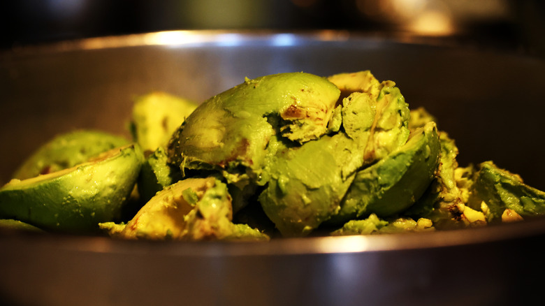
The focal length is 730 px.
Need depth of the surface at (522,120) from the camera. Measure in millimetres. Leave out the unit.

387

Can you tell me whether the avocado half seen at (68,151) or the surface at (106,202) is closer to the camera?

surface at (106,202)

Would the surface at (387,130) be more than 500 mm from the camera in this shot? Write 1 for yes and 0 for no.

0

